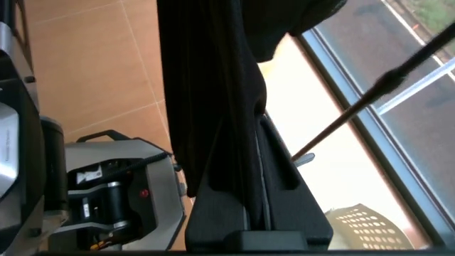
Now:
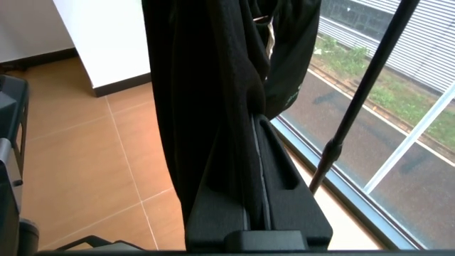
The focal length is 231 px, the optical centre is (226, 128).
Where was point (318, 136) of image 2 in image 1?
[352, 56]
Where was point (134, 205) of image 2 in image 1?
[150, 104]
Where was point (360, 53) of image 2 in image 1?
out of view
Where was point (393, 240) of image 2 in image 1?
[396, 168]
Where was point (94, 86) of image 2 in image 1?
out of view
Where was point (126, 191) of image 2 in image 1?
[141, 90]
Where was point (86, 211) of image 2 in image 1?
[103, 105]
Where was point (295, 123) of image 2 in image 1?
[329, 36]
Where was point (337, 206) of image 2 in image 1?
[350, 131]
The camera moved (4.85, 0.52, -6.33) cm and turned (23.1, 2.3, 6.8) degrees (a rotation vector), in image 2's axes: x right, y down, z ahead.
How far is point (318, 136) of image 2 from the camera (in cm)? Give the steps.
Match in image 1: (352, 56)
Lens distortion: small
Without the rotation = (352, 56) rotated by (-23.1, -2.3, -6.8) degrees = (331, 139)
Shift in x = 331 − 318 = 13 px
Pixels from centre = 331 − 226 = 105 px
Depth = (focal length × move right − pixels from centre × move ahead) / shift = (231 × 4.85 − 105 × (-6.33)) / 13 = (1120.35 − (-664.65)) / 13 = 1785 / 13 = 137.3 cm
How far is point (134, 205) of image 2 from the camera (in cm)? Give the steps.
Match in image 1: (150, 104)
Lens distortion: small
Without the rotation = (150, 104) rotated by (-23.1, -2.3, -6.8) degrees = (139, 210)
Shift in x = 139 − 134 = 5 px, too small to triangulate
Estimated depth ≈ 117.7 cm
